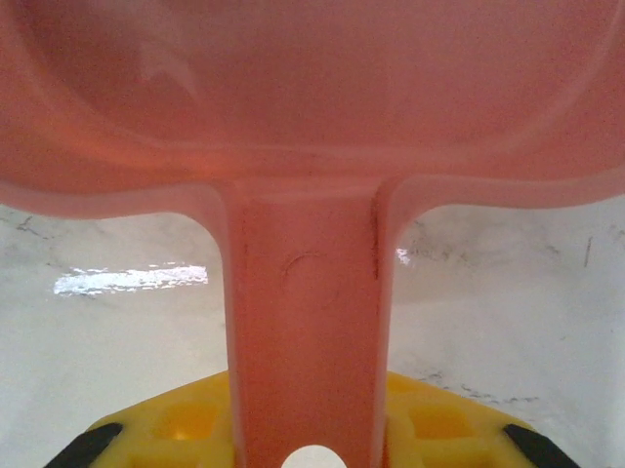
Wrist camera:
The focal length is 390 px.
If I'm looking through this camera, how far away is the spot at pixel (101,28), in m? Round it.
Looking through the camera, the spot at pixel (101,28) is about 0.08 m away.
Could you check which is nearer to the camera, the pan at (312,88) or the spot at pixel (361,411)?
Depth-wise, of the pan at (312,88) and the spot at pixel (361,411), the nearer is the spot at pixel (361,411).
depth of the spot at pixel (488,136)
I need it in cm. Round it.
The spot at pixel (488,136) appears at a camera distance of 10 cm.
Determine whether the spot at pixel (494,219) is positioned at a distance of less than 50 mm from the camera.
No
